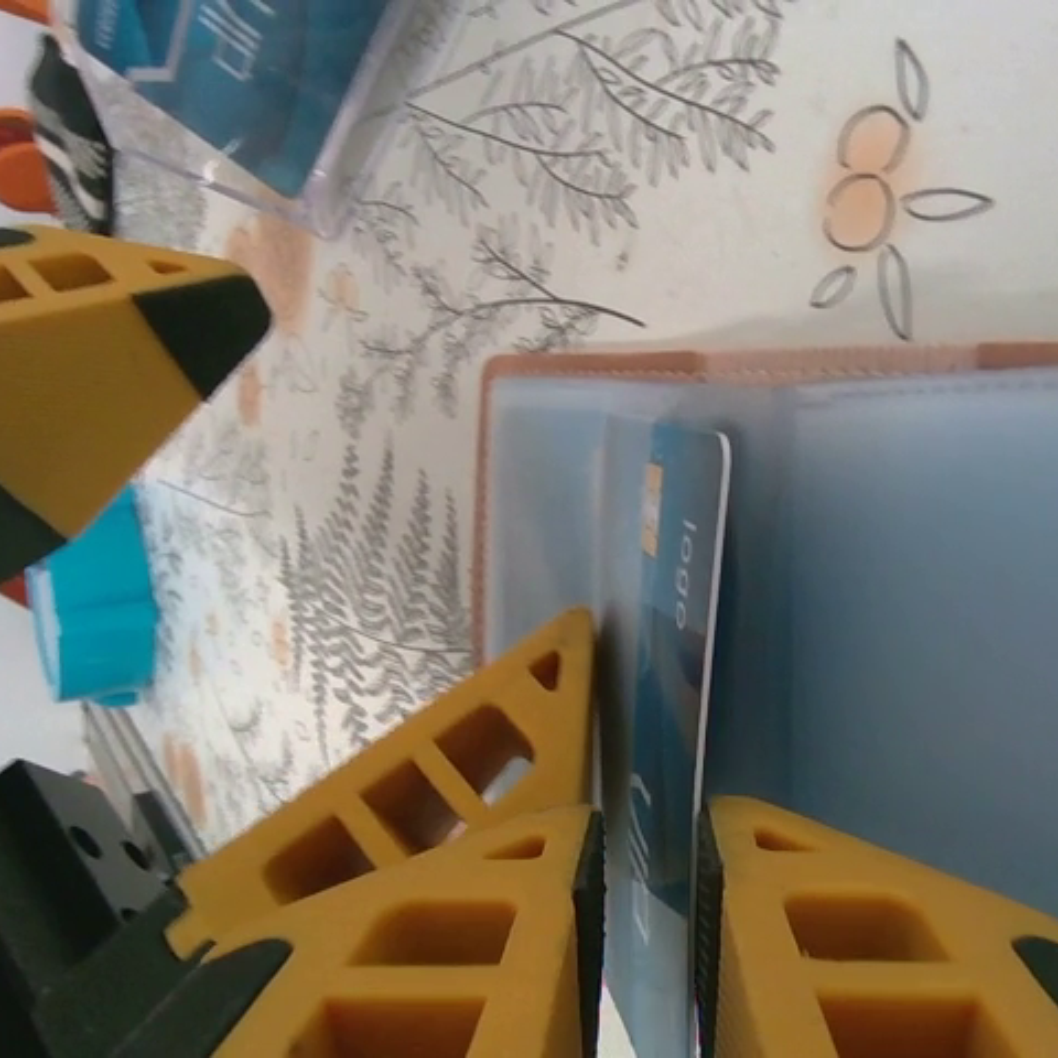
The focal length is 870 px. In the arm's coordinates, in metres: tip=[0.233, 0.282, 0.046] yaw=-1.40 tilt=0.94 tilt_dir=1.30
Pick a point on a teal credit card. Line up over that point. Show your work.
Teal credit card: at (671, 578)
Going straight down, the gripper lands at: (810, 781)
Offset right in the picture ≈ -0.009 m
Offset up in the picture ≈ 0.026 m
Picture right, in the arm's axes = (cos(yaw), sin(yaw)) = (cos(-1.40), sin(-1.40)) = (0.170, -0.985)
Picture up, in the arm's axes = (-sin(yaw), cos(yaw)) = (0.985, 0.170)
Move = offset right * picture right + offset up * picture up = -0.009 * (0.170, -0.985) + 0.026 * (0.985, 0.170) = (0.024, 0.013) m
New position = tip + move = (0.233, 0.282) + (0.024, 0.013) = (0.257, 0.295) m
Length of the move = sqrt(0.024^2 + 0.013^2) = 0.027 m
Lined up already (within 0.02 m)? 0.027 >= 0.02, so no
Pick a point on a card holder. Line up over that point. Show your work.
Card holder: at (995, 664)
Going straight down, the gripper lands at: (810, 781)
Offset right in the picture ≈ 0.022 m
Offset up in the picture ≈ 0.018 m
Picture right, in the arm's axes = (cos(yaw), sin(yaw)) = (cos(-1.40), sin(-1.40)) = (0.170, -0.985)
Picture up, in the arm's axes = (-sin(yaw), cos(yaw)) = (0.985, 0.170)
Move = offset right * picture right + offset up * picture up = 0.022 * (0.170, -0.985) + 0.018 * (0.985, 0.170) = (0.021, -0.019) m
New position = tip + move = (0.233, 0.282) + (0.021, -0.019) = (0.254, 0.263) m
Length of the move = sqrt(0.021^2 + (-0.019)^2) = 0.028 m
Lined up already (within 0.02 m)? 0.028 >= 0.02, so no
